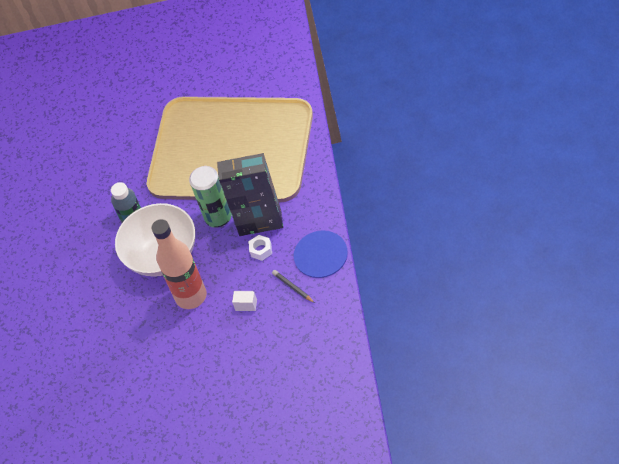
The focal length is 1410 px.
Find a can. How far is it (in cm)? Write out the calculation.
Position in the image: (210, 196)
Edges: (197, 201), (223, 192)
Span in the image = √((223 - 197)² + (201 - 192)²) = 28 px
Actual span ≈ 4.9 cm
Distance = focal length × actual span / span in the image = 1410 × 4.9 / 28 = 246.8 cm
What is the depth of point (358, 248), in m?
3.30
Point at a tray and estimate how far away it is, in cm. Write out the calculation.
Position in the image: (230, 137)
Edges: (155, 146), (306, 150)
Span in the image = √((306 - 155)² + (150 - 146)²) = 151 px
Actual span ≈ 30.4 cm
Distance = focal length × actual span / span in the image = 1410 × 30.4 / 151 = 283.9 cm
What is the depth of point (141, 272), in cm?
255.4
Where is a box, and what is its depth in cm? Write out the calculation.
Position in the image: (250, 194)
Edges: (227, 201), (273, 187)
Span in the image = √((273 - 227)² + (201 - 187)²) = 48 px
Actual span ≈ 8.8 cm
Distance = focal length × actual span / span in the image = 1410 × 8.8 / 48 = 258.5 cm
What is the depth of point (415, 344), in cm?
314.5
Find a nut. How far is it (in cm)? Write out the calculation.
Position in the image: (258, 243)
Edges: (260, 235), (260, 260)
Span in the image = 260 - 235 = 25 px
Actual span ≈ 4.8 cm
Distance = focal length × actual span / span in the image = 1410 × 4.8 / 25 = 270.7 cm
